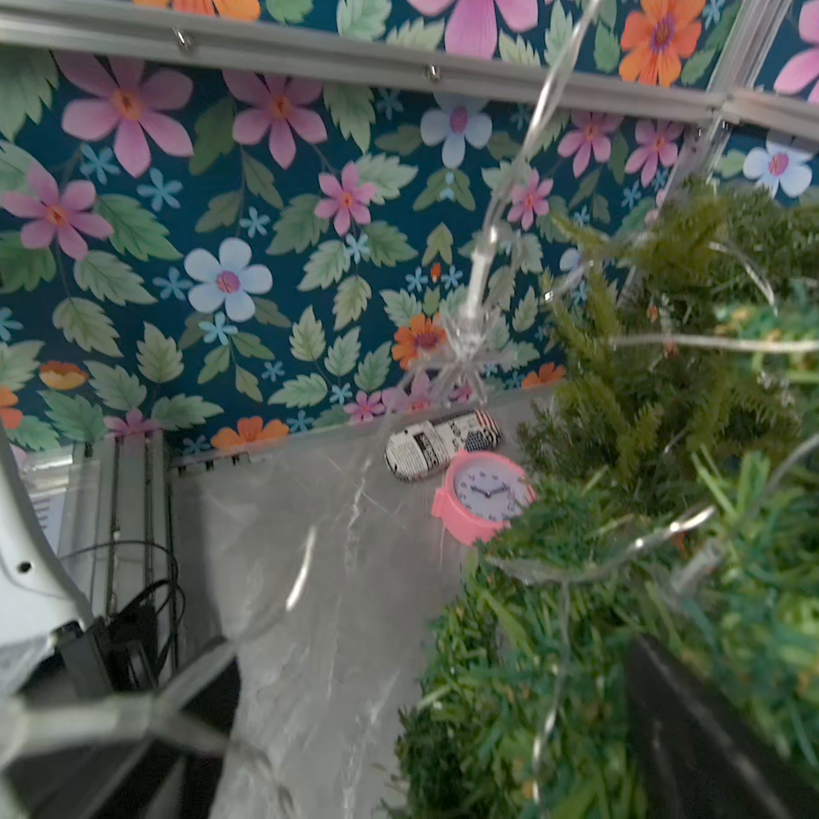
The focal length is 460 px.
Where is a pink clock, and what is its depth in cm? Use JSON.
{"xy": [486, 493], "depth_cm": 53.3}
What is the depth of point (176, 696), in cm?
7.9
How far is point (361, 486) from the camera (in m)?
0.550
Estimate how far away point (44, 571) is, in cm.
23.5
